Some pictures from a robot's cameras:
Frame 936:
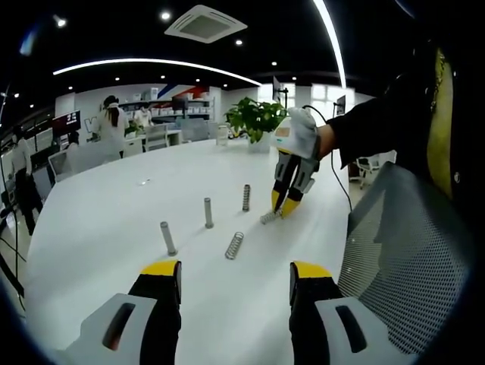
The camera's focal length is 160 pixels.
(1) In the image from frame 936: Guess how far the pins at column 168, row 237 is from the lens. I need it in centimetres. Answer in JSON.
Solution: {"value_cm": 20.6}
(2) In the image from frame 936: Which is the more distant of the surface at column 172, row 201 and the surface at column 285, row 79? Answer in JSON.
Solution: {"value": "surface at column 285, row 79"}
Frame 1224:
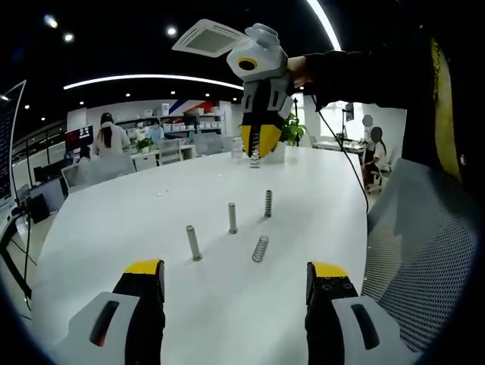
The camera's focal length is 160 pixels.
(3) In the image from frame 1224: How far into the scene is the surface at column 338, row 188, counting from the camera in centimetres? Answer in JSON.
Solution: {"value_cm": 48.2}
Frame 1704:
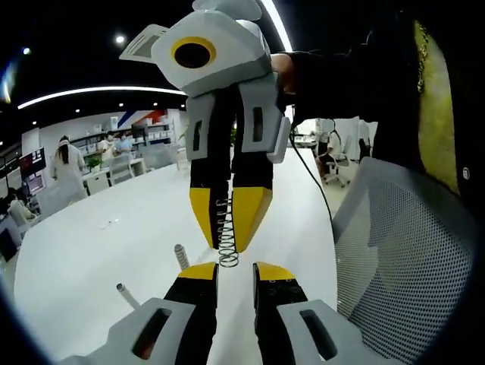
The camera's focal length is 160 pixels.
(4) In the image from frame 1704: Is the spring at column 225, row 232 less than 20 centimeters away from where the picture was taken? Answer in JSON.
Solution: {"value": true}
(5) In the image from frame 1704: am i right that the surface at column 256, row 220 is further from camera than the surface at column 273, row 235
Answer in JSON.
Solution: {"value": false}
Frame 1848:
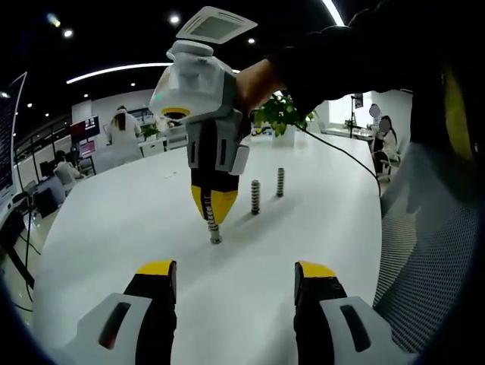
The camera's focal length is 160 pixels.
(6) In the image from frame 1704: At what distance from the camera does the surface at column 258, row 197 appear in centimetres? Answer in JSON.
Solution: {"value_cm": 9.7}
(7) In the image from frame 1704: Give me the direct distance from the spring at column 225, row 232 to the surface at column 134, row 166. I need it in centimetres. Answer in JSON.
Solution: {"value_cm": 334.7}
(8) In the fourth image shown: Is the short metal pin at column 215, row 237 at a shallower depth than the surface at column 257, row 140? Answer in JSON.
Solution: {"value": true}
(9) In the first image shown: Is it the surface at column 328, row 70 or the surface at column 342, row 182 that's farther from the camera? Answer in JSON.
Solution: {"value": "surface at column 328, row 70"}
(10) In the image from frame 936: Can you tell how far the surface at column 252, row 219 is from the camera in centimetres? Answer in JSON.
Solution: {"value_cm": 31.9}
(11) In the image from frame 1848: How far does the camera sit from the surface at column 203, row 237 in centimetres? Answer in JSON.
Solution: {"value_cm": 22.5}
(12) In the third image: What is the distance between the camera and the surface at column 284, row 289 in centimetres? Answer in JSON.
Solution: {"value_cm": 7.0}
